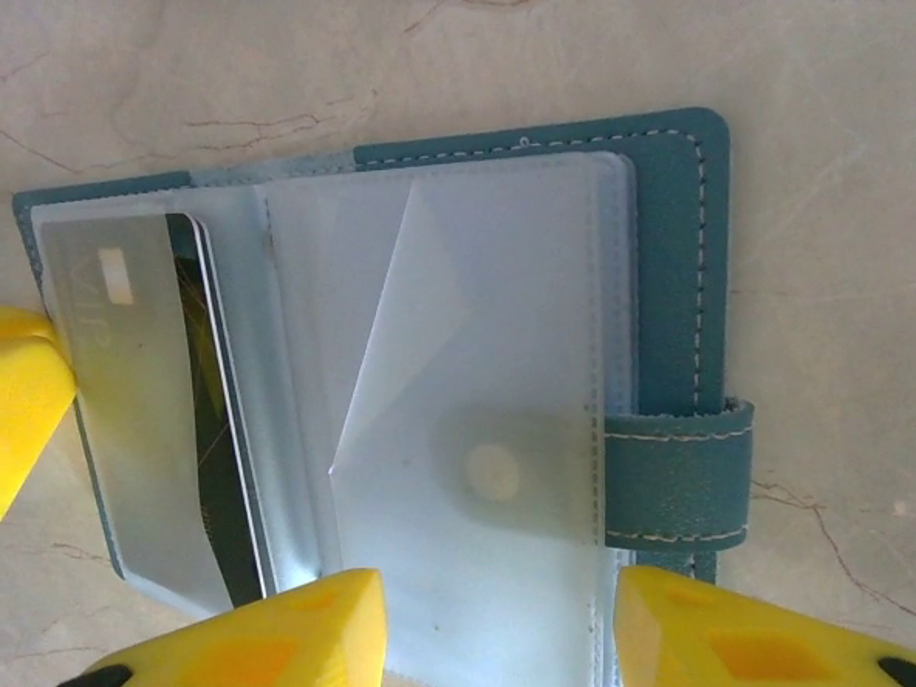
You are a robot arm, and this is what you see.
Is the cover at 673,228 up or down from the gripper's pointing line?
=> It's up.
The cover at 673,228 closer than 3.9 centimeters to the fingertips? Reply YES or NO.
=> NO.
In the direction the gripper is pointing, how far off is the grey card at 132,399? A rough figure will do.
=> 5 centimeters.
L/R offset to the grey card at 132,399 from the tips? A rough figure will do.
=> Left by 8 centimeters.
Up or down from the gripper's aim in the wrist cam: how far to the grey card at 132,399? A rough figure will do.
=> Up by 1 centimeter.
